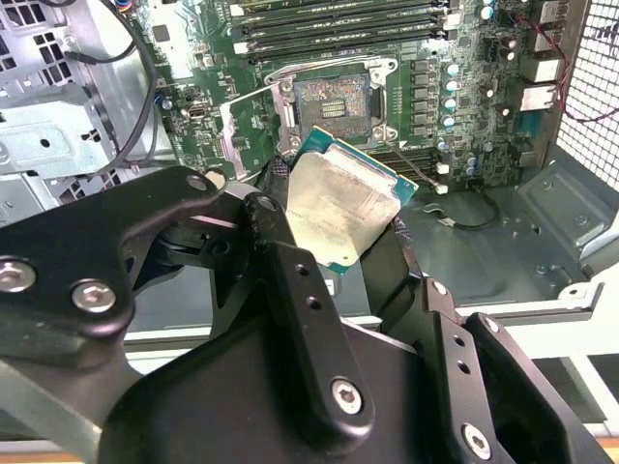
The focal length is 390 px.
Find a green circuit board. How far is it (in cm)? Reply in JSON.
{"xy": [427, 108], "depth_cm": 30.8}
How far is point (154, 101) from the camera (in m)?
0.309
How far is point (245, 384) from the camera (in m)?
0.063
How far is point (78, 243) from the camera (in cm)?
6.8
